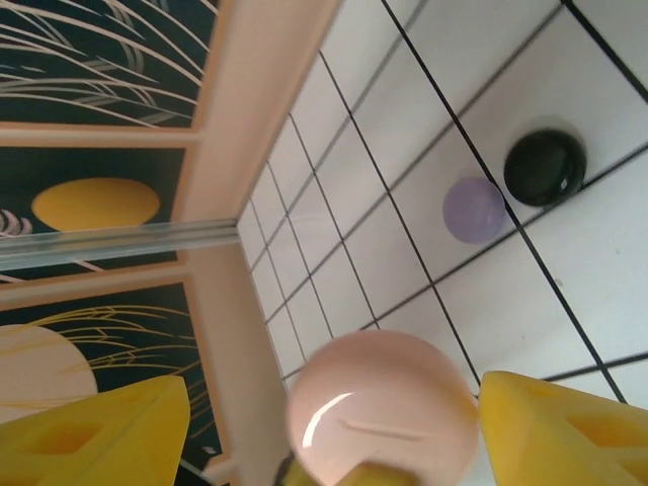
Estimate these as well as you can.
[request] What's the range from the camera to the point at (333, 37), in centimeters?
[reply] It's roughly 43.7 centimeters from the lens.
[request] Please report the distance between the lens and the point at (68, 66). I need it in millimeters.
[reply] Approximately 415 millimeters.
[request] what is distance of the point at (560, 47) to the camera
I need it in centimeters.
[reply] The camera is 24.4 centimeters from the point at (560, 47).
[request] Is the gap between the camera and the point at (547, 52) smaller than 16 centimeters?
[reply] nope
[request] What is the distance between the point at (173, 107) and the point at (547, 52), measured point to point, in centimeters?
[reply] Straight line: 43.0 centimeters.
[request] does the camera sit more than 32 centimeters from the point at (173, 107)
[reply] yep
